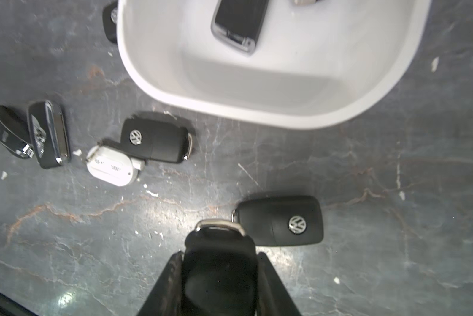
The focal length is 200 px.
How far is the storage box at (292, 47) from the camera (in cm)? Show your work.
Real size ≈ 15.8 cm
Edges: (118, 47), (417, 47)
Size in pixels = 417 − 118 = 299 px
Depth = focal length × real size ÷ size in pixels = 200 × 15.8 ÷ 299 = 10.6 cm
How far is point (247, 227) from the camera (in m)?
0.16
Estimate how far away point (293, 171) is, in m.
0.16
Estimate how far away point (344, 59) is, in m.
0.15
